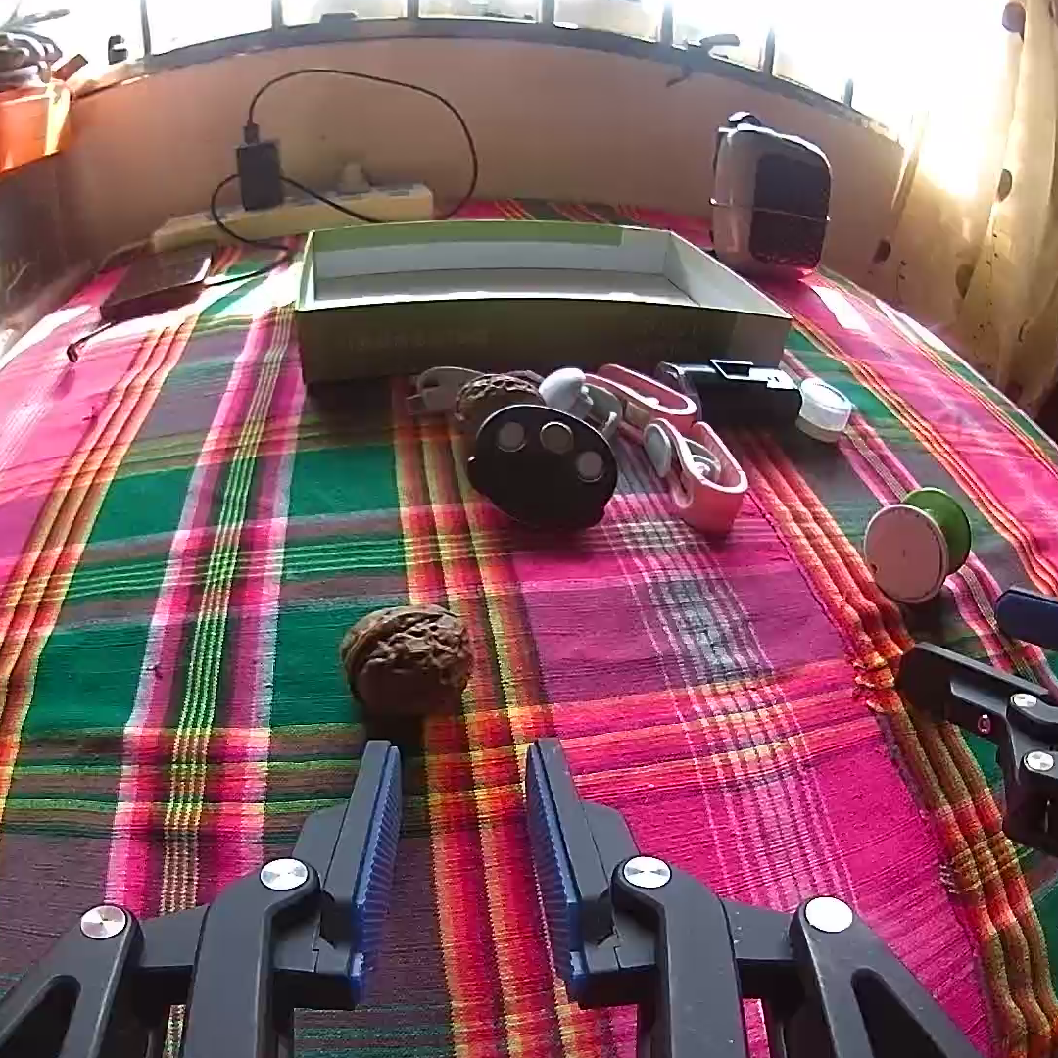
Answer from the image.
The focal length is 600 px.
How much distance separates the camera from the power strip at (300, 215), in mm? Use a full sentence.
The power strip at (300, 215) is at a depth of 435 mm.
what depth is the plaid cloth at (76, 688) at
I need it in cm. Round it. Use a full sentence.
From the viewpoint of this photo, the plaid cloth at (76, 688) is 14 cm away.
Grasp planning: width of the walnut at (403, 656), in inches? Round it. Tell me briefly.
For the walnut at (403, 656), the width is 1 in.
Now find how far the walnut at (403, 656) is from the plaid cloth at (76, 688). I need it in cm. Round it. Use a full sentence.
The segment joining the plaid cloth at (76, 688) and the walnut at (403, 656) has a length of 10 cm.
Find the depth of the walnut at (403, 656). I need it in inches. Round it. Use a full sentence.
The walnut at (403, 656) lies at roughly 5 in from the camera.
